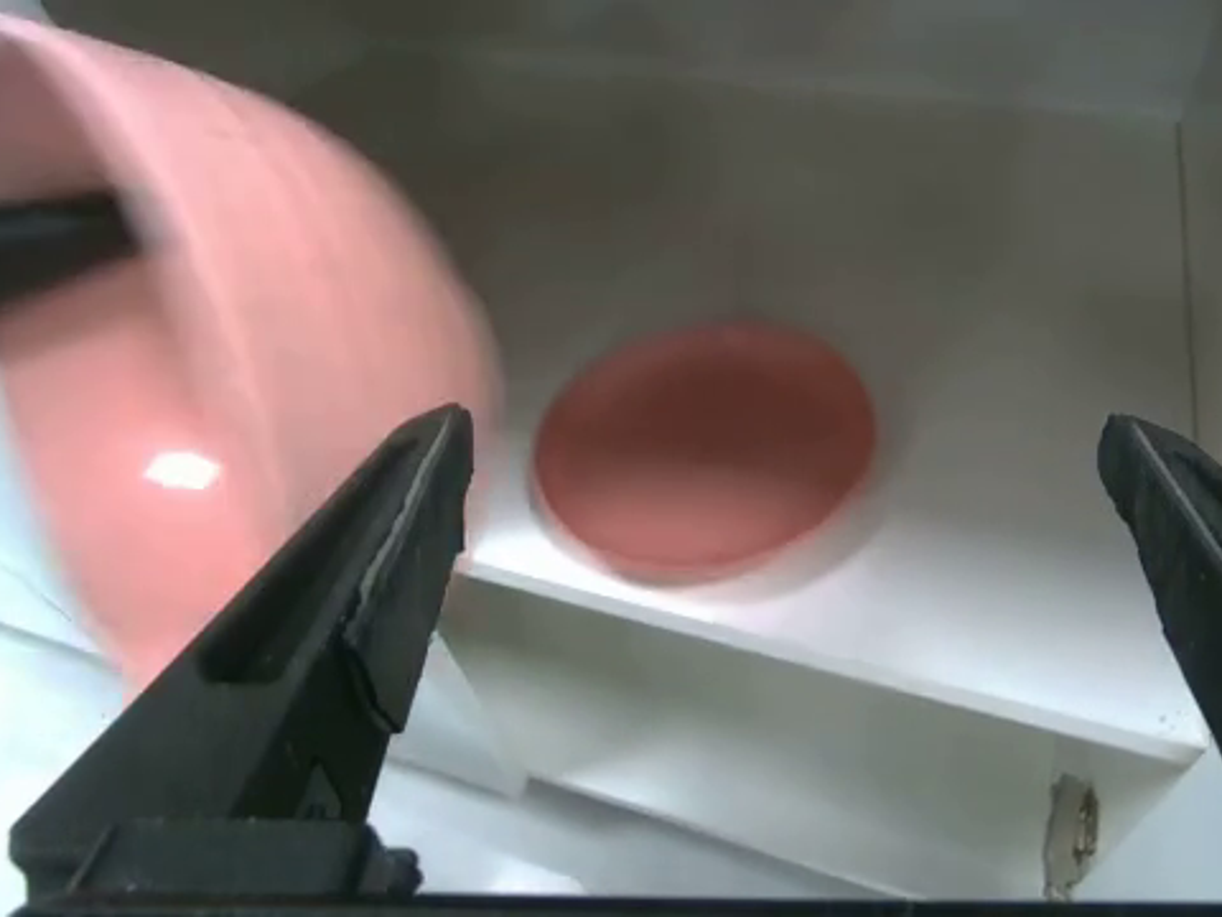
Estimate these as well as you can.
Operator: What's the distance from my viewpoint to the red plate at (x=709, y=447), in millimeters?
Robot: 433
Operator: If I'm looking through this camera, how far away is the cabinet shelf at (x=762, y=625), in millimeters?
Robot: 377
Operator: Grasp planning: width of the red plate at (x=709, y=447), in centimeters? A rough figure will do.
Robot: 18
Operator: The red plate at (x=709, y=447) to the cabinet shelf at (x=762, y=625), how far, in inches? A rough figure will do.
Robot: 4
